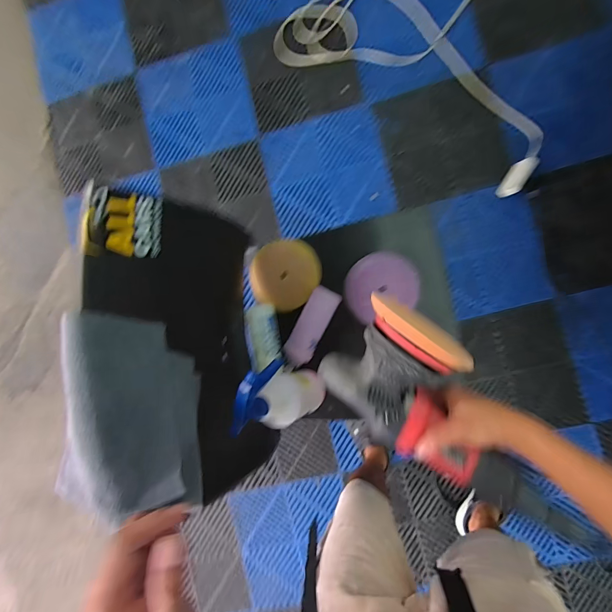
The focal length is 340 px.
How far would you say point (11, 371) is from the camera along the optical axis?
51.43 inches

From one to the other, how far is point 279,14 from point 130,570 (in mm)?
1520

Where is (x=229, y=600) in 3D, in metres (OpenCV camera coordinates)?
(-0.263, 1.016, 1.161)

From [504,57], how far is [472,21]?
161 millimetres

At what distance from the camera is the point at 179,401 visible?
1.430ft

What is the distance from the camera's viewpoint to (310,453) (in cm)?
111.8

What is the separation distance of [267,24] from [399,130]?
59.4cm

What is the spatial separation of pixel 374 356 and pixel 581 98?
1.199 metres

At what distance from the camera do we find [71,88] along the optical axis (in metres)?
1.237

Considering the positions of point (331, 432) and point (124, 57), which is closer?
point (331, 432)

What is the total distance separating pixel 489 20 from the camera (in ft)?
3.703

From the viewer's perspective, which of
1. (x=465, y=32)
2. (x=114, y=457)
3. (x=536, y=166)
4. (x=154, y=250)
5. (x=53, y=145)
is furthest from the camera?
(x=53, y=145)

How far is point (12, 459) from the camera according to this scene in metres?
1.355

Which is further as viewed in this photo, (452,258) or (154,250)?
(452,258)

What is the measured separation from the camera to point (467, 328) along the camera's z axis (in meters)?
1.027

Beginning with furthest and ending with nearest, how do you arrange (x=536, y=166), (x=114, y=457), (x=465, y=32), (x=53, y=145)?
(x=53, y=145) > (x=465, y=32) > (x=536, y=166) > (x=114, y=457)

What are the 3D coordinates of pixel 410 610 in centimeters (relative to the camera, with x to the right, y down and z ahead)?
(13.9, 40.5, 44.8)

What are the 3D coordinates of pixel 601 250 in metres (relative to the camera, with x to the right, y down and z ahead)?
(0.866, -0.163, 0.985)

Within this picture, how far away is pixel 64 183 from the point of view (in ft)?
4.059

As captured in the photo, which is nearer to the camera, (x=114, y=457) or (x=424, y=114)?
(x=114, y=457)

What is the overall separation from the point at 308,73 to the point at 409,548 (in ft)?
5.242

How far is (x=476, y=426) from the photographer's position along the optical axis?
396mm

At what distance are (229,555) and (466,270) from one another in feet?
4.076
